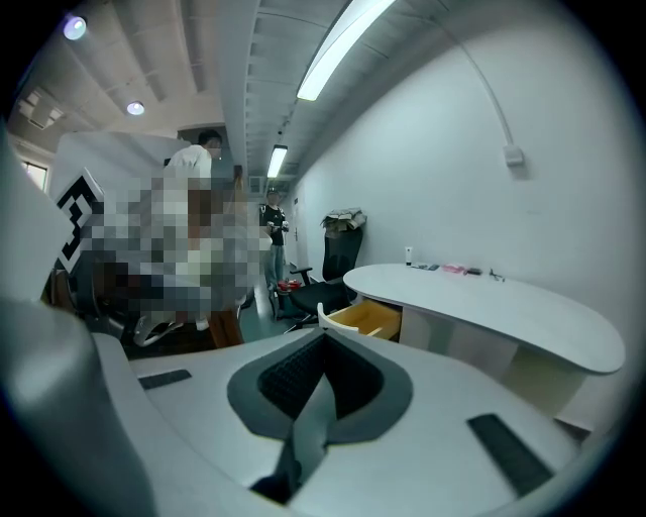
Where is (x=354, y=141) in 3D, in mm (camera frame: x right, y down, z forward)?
(297, -1161, 1355)

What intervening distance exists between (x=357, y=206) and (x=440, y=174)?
0.84 metres

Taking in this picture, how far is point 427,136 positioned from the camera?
28.28 inches

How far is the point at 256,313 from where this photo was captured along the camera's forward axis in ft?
6.16

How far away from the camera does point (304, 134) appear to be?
2024 mm

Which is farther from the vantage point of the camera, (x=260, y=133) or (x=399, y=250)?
(x=260, y=133)

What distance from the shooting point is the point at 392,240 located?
1.14 m

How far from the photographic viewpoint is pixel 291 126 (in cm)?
178.7

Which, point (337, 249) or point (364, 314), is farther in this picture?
point (337, 249)

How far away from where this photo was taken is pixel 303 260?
10.988 feet

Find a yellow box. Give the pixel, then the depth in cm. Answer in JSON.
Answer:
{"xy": [364, 317], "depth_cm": 75.7}

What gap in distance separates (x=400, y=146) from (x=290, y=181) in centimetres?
336.4

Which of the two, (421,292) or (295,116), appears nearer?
(421,292)

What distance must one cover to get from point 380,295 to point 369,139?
136.1cm

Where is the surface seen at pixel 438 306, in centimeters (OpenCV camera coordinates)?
(34.2, 15.7, 39.1)

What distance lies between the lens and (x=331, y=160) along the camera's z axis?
1819mm

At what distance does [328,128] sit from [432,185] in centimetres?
177.4

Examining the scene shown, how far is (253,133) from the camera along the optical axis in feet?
5.93
